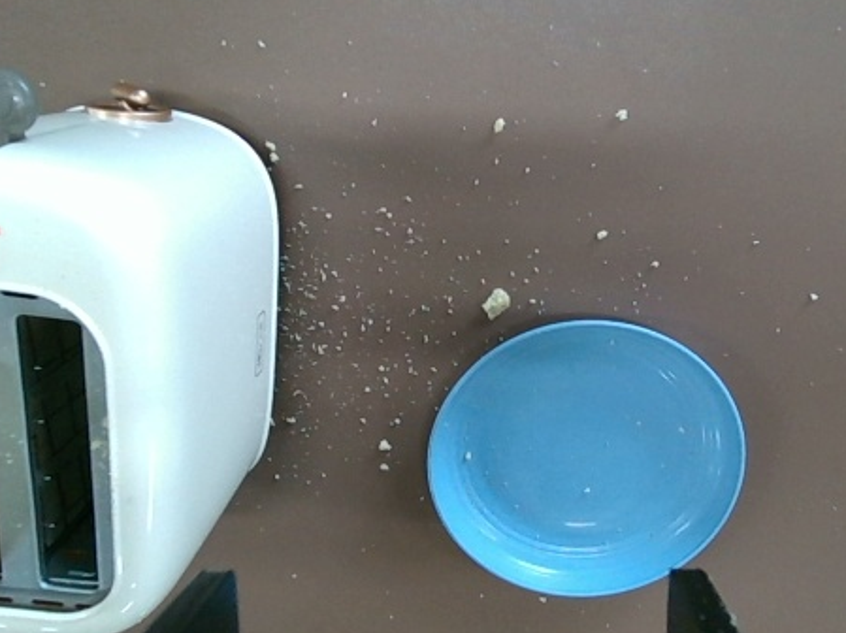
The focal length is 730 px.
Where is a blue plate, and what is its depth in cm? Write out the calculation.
Location: (590, 447)
Endpoints: (428, 458), (745, 458)
Apparent size = 745 - 428 = 317 px
Real size ≈ 19.9 cm
Distance from the camera = focal length × real size / apparent size = 730 × 19.9 / 317 = 45.8 cm
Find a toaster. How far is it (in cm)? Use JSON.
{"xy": [104, 245], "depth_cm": 26.8}
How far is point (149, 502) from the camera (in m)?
0.308
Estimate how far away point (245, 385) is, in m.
0.397
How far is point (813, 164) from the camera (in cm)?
41.7
